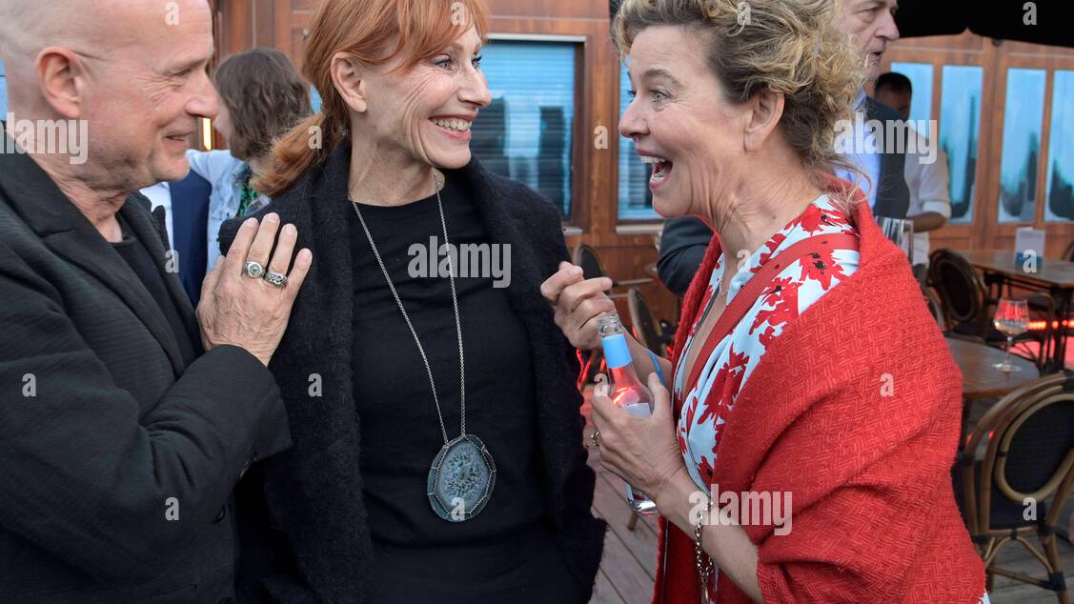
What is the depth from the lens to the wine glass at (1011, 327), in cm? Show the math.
Opposite edges: (1015, 299), (1003, 372)
Physical span across the view ≈ 34.9 cm
Apparent span = sqrt((1015 - 1003)^2 + (372 - 299)^2) = 74 px
Focal length ≈ 890 px
Distance = focal length * physical span / apparent span = 890 * 34.9 / 74 = 419.7 cm
